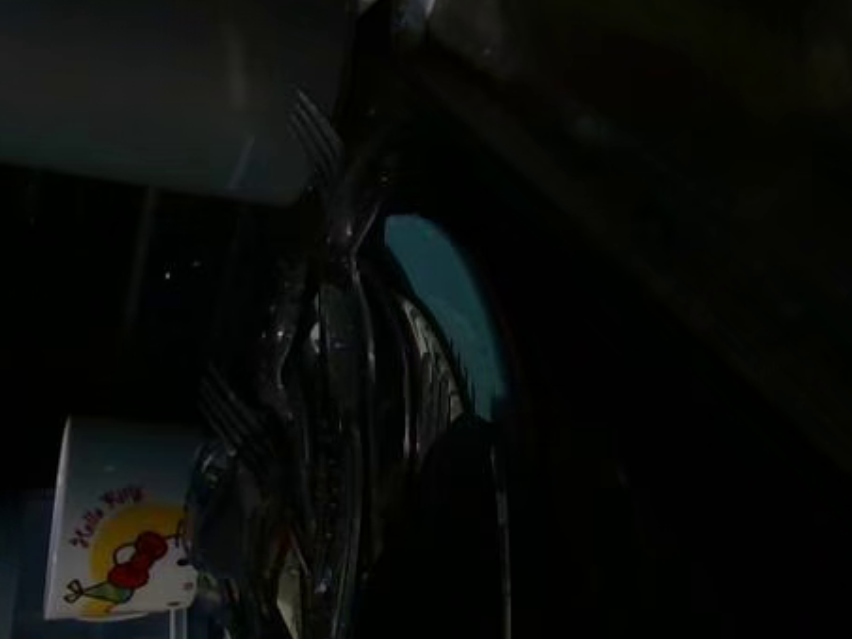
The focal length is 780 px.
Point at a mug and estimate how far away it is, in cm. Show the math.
Pixel: (117, 553)
Edge pixels: (118, 617), (130, 423)
Span in pixels = sqrt((130 - 118)**2 + (617 - 423)**2) = 194 px
Physical span ~ 8.1 cm
Depth = focal length * physical span / span in pixels = 780 * 8.1 / 194 = 32.6 cm
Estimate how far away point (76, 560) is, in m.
0.305
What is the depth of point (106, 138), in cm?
29.0
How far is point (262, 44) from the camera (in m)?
0.295
